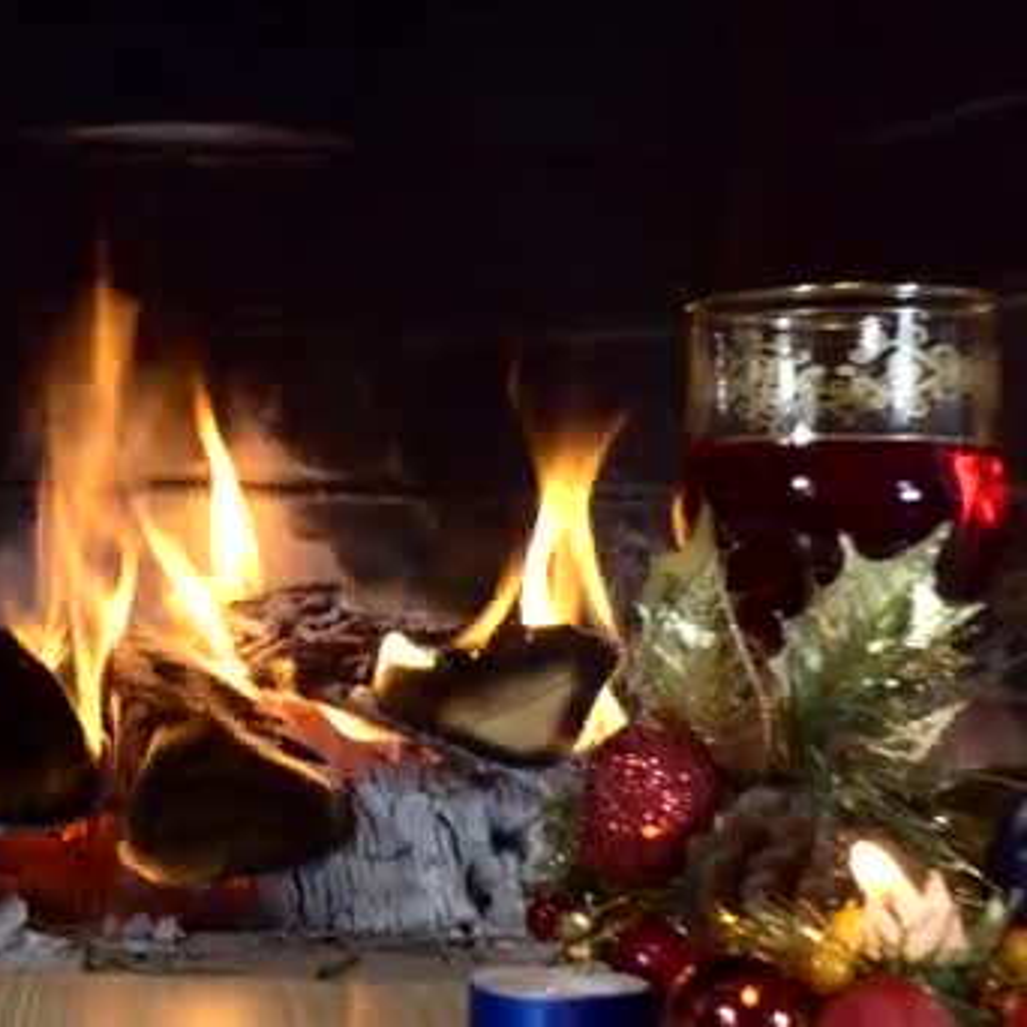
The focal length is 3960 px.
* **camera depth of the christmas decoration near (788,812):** 0.88 meters
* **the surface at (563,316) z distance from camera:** 1.37 meters
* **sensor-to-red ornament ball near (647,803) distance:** 0.90 meters
